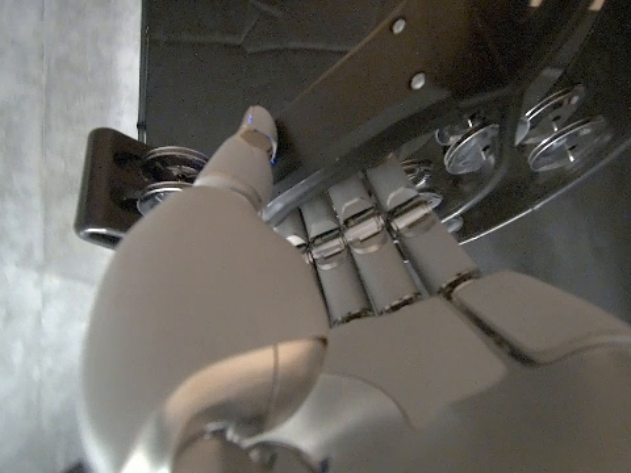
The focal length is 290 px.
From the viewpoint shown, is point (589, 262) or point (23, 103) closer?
point (589, 262)

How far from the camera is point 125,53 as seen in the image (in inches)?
33.73

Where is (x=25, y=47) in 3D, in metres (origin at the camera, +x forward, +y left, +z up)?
(0.694, 0.679, 0.405)

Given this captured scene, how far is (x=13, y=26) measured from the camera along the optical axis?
0.670 metres

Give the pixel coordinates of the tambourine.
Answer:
[518, 145]

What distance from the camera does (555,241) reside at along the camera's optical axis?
428mm

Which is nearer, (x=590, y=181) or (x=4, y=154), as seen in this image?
(x=590, y=181)

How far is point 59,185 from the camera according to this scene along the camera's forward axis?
0.813 meters

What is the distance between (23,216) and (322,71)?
84.1 cm

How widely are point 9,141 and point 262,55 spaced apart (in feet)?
2.115

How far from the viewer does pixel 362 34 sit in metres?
0.529

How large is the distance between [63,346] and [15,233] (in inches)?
14.77

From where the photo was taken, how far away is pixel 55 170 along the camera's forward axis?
2.618 feet

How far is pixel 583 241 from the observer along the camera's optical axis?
0.413 meters

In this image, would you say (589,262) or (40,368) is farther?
(40,368)

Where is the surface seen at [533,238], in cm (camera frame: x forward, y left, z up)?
(44.1, -32.7, -0.3)

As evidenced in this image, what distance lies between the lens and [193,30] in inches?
28.99

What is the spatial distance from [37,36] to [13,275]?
56.1 cm
